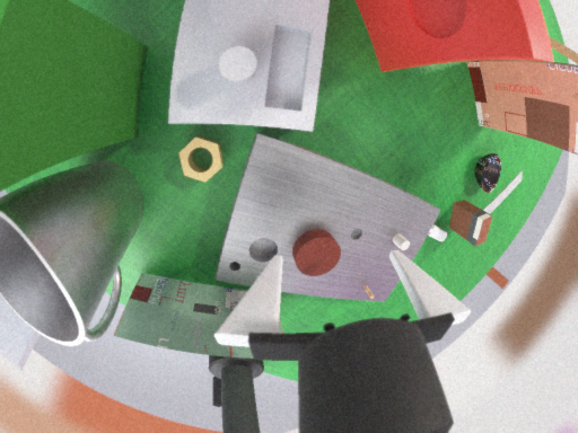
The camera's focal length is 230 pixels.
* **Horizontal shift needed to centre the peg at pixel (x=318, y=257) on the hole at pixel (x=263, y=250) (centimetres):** 4.7
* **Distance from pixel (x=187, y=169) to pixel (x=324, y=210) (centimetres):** 11.8
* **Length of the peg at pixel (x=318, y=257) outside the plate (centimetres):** 1.4
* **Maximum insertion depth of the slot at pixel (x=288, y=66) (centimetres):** 0.9
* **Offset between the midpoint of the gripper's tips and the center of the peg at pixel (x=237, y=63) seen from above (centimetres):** 14.0
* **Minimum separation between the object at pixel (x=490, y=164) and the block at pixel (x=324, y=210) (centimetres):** 9.1
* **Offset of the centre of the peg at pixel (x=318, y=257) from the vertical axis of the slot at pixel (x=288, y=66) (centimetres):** 15.3
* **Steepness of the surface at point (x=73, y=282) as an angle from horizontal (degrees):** 89
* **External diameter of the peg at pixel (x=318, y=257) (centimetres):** 4.2
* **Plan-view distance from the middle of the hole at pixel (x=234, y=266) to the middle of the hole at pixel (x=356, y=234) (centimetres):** 11.8
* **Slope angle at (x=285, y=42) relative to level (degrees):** 0
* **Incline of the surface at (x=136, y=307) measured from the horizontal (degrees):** 90
